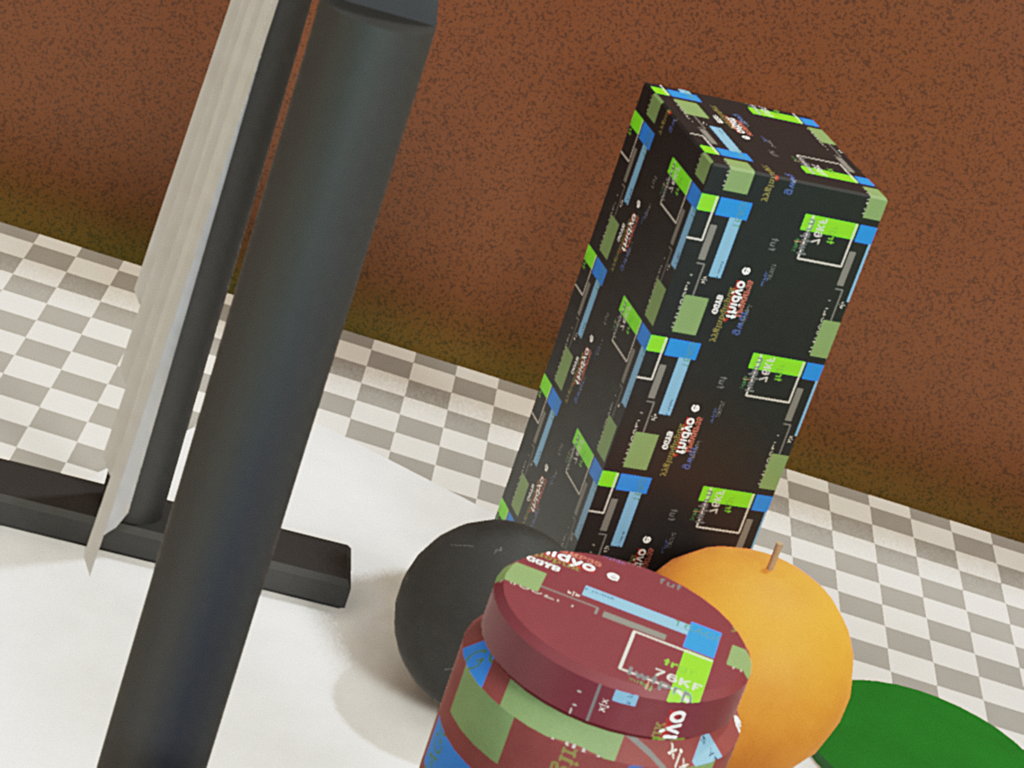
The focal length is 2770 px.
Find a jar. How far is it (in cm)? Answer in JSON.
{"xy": [591, 673], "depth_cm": 69.3}
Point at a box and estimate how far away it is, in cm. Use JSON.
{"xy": [693, 331], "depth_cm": 92.9}
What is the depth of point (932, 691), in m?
1.056
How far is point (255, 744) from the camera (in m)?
0.872
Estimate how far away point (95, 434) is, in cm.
103.6
